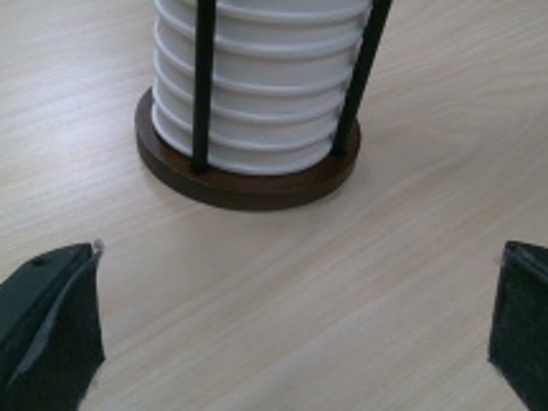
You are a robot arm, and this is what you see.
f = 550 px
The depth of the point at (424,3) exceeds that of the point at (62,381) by 352 mm.
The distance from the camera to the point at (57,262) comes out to 87 mm.
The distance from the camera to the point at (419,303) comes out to 213 mm.
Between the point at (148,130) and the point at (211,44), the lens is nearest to the point at (211,44).
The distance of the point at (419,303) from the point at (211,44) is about 123 mm.
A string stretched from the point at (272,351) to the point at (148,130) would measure 119 mm.
